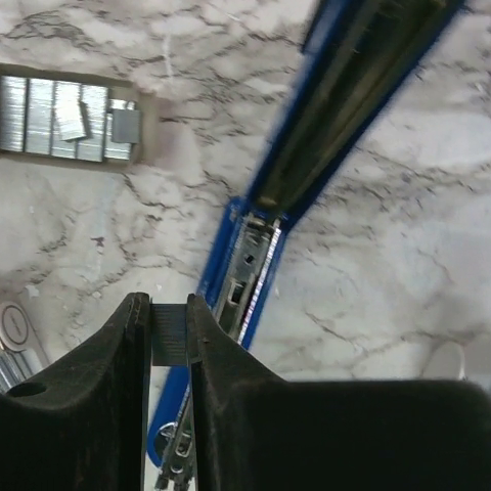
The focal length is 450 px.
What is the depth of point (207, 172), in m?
0.212
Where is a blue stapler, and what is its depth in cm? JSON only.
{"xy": [318, 130], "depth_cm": 11.6}
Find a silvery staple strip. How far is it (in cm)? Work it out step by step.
Location: (11, 84)
Edges: (11, 150), (13, 77)
Apparent span = √((13 − 11)² + (150 − 77)²) = 73 px
True span ≈ 3.4 cm
Depth = focal length × true span ÷ apparent span = 450 × 3.4 ÷ 73 = 21.0 cm
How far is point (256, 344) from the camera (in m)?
0.227
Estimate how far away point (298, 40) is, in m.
0.196
